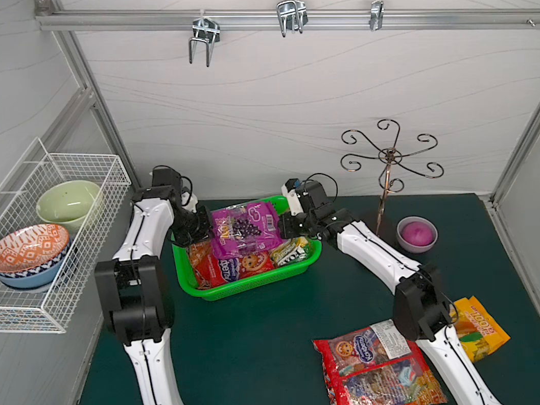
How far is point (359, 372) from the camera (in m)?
0.839
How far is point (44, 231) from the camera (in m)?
0.653
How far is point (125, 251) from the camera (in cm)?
59.6
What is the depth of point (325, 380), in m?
0.837
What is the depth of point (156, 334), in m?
0.590
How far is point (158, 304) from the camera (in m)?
0.579
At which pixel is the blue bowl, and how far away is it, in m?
(34, 279), 0.577 m
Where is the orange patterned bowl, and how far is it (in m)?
(25, 246), 0.648 m
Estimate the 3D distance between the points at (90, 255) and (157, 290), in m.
0.198
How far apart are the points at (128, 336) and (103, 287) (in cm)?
8.8
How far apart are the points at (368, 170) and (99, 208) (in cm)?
56.2
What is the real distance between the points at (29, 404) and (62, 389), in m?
0.105
